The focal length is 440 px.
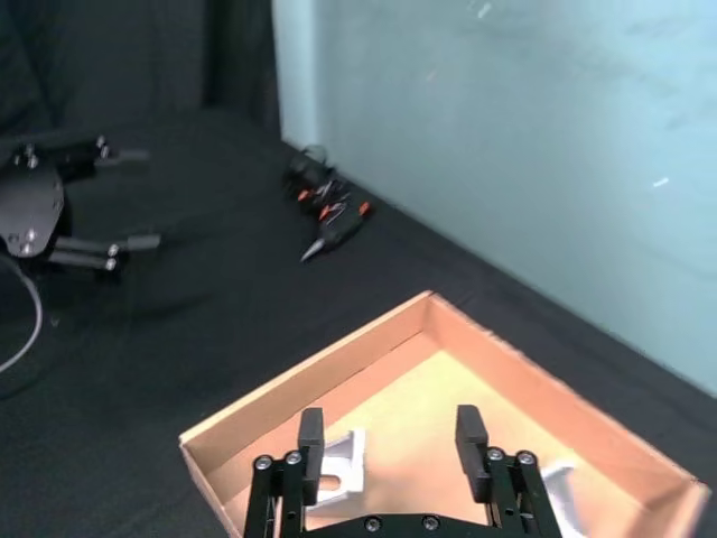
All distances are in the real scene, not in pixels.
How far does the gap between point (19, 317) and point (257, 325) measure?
180 millimetres

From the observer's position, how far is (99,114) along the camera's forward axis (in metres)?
0.719

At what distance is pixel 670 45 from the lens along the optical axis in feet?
1.606

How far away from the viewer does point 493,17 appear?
631 mm

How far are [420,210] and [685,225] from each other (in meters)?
0.450

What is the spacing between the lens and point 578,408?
0.277 metres

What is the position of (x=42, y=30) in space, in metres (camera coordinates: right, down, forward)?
(-0.458, -0.347, 0.635)

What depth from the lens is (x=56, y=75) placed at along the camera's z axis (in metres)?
0.668

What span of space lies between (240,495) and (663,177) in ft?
1.918

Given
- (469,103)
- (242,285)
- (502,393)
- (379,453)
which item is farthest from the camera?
(469,103)

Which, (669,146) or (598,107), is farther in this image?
(598,107)

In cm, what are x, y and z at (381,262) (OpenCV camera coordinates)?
(2.3, -0.7, 43.5)

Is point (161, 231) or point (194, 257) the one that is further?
point (161, 231)

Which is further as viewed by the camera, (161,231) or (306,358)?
(161,231)

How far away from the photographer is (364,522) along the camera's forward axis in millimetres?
109

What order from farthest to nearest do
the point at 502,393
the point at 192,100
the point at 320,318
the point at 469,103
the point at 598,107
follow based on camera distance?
the point at 192,100
the point at 469,103
the point at 598,107
the point at 320,318
the point at 502,393

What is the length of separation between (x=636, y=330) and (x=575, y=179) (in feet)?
0.777

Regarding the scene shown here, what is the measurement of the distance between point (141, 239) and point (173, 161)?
33.6 centimetres

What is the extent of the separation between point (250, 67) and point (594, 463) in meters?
0.857

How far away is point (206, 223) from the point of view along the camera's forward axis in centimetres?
46.2

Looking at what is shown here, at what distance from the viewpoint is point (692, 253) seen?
54.5 centimetres

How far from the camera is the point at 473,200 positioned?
2.547 ft

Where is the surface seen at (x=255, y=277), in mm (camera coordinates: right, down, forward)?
(-93, 7, 402)
